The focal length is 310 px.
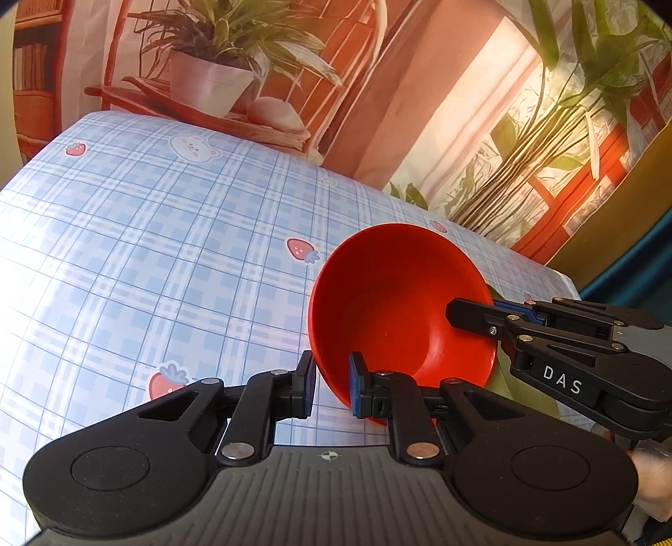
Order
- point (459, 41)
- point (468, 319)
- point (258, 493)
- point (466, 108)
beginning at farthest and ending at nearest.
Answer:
point (466, 108) > point (459, 41) > point (468, 319) > point (258, 493)

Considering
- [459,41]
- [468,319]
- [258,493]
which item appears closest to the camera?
[258,493]

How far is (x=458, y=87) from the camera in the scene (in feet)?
1.092

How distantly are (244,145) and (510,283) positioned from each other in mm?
373

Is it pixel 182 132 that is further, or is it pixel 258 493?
pixel 182 132

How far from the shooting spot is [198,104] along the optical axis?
0.365 m

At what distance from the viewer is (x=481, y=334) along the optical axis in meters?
0.190

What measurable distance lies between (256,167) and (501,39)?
0.345 m

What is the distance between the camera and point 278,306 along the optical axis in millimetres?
212

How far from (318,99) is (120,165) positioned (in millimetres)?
260

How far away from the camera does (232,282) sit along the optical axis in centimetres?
20.8

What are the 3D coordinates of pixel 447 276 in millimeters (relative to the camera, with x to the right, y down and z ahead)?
(82, -2, 210)

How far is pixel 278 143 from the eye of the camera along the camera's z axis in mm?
421

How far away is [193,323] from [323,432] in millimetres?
100

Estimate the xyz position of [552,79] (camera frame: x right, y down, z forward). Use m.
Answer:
(0.305, -0.273, 0.284)

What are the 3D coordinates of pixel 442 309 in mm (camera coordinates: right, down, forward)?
(80, 22, 214)

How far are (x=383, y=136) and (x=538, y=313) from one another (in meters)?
0.325

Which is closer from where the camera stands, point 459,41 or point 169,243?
point 169,243

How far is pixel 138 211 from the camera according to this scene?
208 millimetres

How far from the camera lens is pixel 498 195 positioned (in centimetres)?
44.9

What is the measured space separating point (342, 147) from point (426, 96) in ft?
0.461

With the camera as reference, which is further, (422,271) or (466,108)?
(466,108)

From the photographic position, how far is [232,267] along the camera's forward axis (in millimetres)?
216
